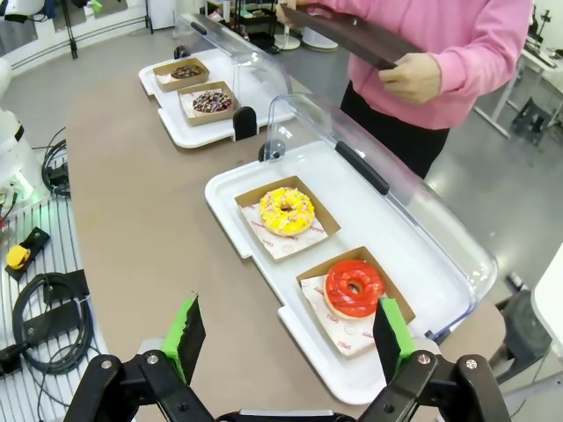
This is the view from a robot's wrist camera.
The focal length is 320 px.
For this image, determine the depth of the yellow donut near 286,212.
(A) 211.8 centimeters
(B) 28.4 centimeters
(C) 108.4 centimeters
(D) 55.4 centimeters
D
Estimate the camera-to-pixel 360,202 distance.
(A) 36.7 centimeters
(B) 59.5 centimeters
B
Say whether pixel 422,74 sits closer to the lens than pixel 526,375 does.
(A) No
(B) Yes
B
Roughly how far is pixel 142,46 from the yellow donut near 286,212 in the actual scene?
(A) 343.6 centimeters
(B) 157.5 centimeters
A
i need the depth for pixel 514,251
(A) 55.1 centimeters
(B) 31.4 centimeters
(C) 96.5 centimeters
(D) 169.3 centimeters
D
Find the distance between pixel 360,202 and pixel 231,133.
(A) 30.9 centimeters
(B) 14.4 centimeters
A
